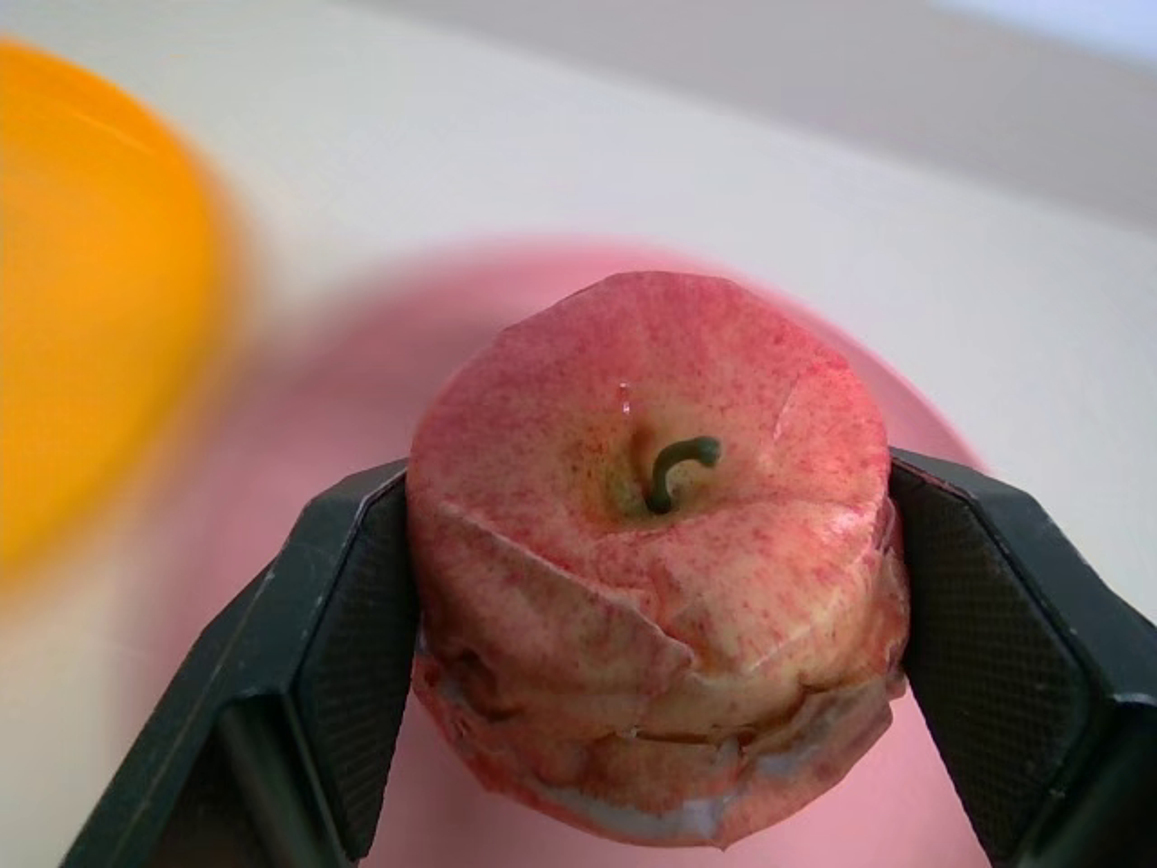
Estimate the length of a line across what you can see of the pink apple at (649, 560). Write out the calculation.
True span ~ 5.5 cm
Edges: (415, 570), (900, 551)
Span in pixels = sqrt((900 - 415)**2 + (570 - 551)**2) = 485 px
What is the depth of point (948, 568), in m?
0.076
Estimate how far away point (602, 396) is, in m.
0.083
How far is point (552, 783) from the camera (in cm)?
7.5
